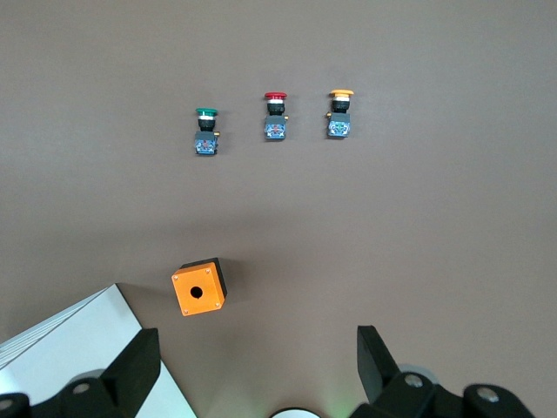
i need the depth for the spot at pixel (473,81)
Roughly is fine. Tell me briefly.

Somewhere near 57 centimetres.

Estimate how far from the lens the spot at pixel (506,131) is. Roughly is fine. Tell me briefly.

I'd estimate 59 centimetres.

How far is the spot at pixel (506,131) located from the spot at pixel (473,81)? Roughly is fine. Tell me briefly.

I'd say 11 centimetres.

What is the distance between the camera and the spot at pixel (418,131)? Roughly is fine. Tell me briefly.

It's roughly 59 centimetres from the lens.

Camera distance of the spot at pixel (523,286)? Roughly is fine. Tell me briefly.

I'd estimate 63 centimetres.

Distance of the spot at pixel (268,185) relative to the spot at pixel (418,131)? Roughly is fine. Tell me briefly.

Somewhere around 28 centimetres.

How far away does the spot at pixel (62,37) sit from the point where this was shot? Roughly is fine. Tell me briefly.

The depth is 58 centimetres.

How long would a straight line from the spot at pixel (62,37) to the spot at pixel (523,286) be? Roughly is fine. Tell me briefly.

About 95 centimetres, straight-line.

